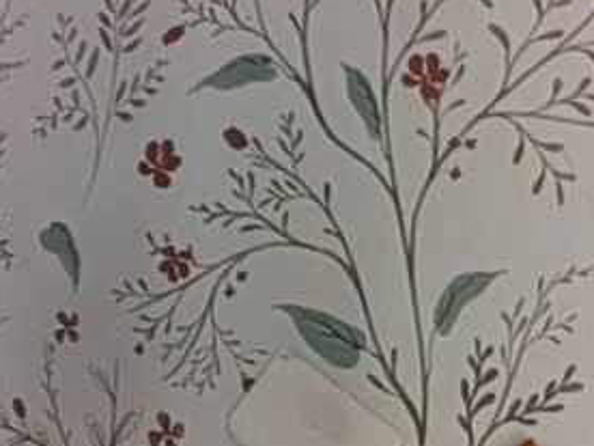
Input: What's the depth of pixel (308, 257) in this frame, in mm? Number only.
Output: 234
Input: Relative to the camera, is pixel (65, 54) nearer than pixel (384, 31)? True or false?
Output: false
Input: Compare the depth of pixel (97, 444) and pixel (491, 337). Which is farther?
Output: pixel (97, 444)
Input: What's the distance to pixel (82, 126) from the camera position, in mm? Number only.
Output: 268
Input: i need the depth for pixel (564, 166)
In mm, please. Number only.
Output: 214
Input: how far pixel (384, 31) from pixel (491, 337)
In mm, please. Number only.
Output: 105
